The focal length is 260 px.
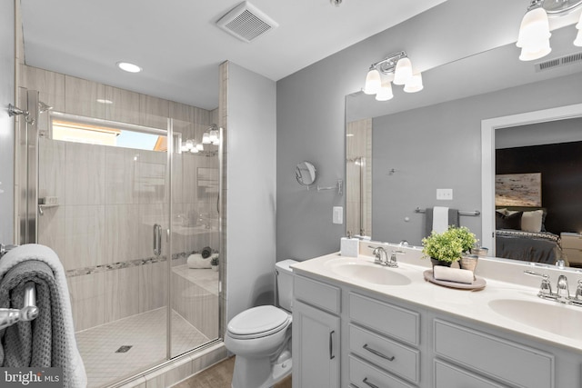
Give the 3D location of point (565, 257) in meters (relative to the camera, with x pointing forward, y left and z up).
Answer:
(1.18, -1.24, -0.29)

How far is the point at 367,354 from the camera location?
1.22m

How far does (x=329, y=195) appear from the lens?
2.08 meters

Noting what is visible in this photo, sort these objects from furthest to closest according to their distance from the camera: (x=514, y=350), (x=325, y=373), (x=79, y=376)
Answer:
1. (x=325, y=373)
2. (x=514, y=350)
3. (x=79, y=376)

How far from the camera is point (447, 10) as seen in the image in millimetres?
1475

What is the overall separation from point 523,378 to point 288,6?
1.99m

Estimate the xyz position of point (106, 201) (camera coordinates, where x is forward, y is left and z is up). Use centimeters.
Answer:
(212, 149, -6)

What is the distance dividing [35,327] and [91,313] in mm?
2089

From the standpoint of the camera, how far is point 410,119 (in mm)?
1644

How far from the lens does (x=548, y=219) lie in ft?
4.01

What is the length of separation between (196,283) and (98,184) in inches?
44.1

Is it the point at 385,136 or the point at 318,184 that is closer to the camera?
the point at 385,136

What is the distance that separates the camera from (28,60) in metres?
2.06

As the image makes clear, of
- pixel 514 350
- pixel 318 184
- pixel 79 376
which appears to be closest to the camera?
pixel 79 376

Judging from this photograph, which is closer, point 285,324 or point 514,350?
point 514,350

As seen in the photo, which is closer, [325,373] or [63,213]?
[325,373]

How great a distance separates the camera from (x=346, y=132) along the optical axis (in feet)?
6.43

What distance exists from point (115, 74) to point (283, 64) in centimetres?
151

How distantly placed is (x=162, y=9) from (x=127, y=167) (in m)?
1.17

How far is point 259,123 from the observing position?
2.38 m

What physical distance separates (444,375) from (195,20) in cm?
224

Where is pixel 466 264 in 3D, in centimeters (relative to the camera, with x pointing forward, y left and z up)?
(133, -89, -36)

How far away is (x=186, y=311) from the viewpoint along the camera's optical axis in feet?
7.18
